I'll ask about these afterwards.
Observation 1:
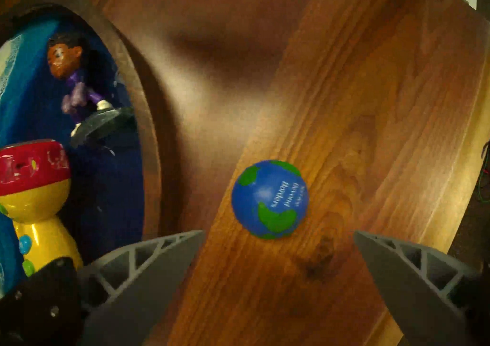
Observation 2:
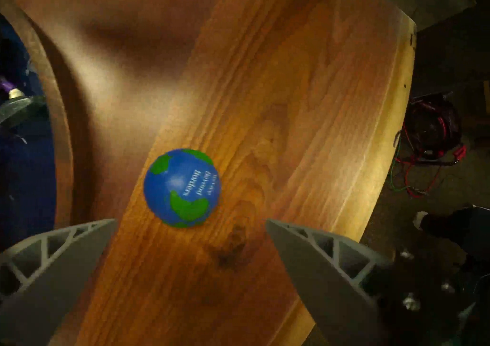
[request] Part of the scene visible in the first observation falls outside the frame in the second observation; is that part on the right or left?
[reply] Left
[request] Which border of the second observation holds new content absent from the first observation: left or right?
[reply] Right
